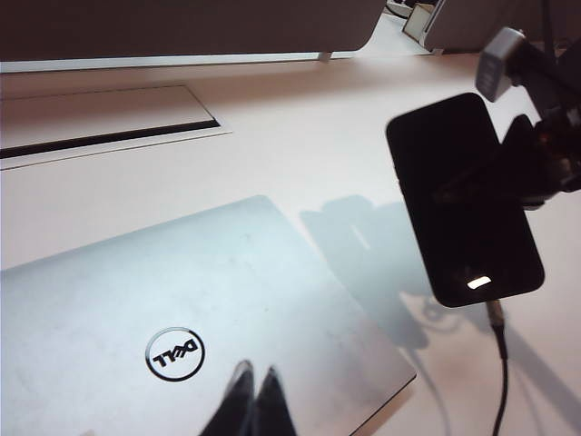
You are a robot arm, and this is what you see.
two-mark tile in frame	NO
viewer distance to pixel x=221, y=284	34.2 centimetres
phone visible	YES
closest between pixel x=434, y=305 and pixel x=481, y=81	Pixel x=481, y=81
